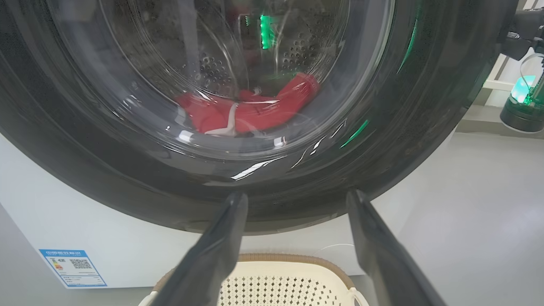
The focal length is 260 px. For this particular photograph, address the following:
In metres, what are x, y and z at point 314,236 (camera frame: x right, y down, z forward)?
(0.070, 0.136, 0.410)

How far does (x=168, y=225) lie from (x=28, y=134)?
167mm

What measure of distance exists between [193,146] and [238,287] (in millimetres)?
247

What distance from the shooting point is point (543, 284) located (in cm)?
49.6

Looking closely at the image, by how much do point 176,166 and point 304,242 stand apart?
238mm

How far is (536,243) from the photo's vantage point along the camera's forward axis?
1.969ft

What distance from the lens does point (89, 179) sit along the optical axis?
286 mm

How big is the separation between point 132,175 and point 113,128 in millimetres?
53

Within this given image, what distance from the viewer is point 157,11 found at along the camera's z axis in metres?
0.295

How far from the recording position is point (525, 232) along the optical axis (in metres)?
0.632

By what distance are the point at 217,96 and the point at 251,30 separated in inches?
3.79

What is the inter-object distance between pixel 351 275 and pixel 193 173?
39.0 centimetres

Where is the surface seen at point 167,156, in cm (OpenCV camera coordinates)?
(-12.0, 0.5, 30.8)

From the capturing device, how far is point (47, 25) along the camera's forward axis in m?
0.236

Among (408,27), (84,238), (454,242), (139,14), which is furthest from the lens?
(454,242)

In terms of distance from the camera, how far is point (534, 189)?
0.789m

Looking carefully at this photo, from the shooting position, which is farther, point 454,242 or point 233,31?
point 454,242

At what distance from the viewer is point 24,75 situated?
0.234 metres

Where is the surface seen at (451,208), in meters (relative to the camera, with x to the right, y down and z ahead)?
(0.539, 0.168, 0.705)

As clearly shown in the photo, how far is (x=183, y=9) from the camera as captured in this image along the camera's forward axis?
294 mm

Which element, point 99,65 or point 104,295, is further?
point 104,295

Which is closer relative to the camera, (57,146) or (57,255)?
(57,146)

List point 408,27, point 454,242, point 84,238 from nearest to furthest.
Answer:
point 408,27
point 84,238
point 454,242
